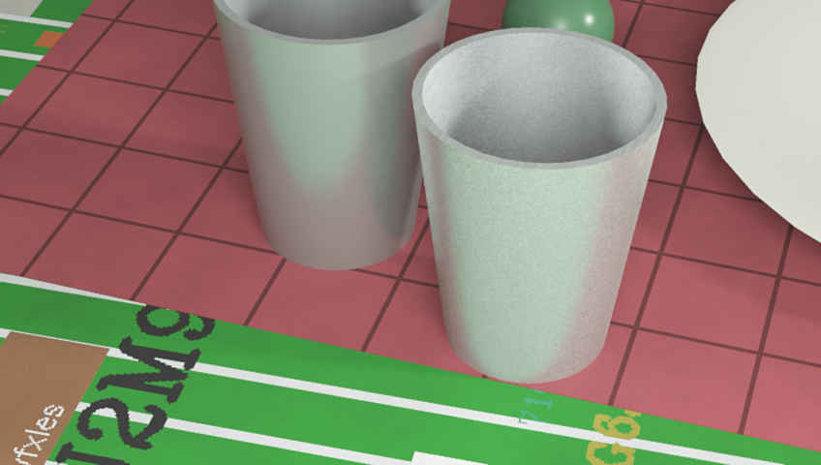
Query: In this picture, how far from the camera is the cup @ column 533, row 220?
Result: 0.497 metres.
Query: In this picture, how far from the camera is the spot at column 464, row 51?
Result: 0.534 metres.
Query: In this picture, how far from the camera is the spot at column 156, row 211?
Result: 0.615 metres.
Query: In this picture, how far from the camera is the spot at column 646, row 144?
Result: 0.495 metres.
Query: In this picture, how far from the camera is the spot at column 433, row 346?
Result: 0.560 metres.
